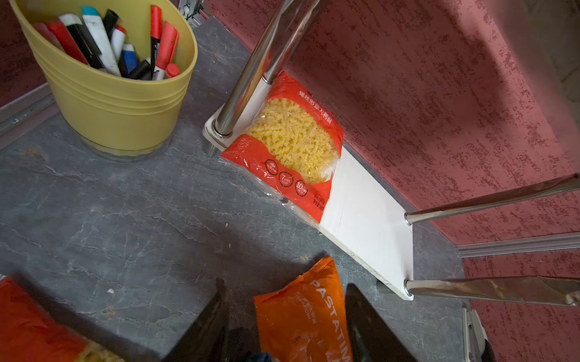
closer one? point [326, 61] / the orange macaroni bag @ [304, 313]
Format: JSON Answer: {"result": "orange macaroni bag @ [304, 313]"}
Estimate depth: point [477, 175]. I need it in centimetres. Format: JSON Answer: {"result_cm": 57.3}
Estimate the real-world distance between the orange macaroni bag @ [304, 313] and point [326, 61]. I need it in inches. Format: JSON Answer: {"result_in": 18.8}
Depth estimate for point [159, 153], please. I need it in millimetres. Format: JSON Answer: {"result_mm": 292}
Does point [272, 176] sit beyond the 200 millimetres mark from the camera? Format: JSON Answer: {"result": true}
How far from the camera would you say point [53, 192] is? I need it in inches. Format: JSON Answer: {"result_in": 8.6}
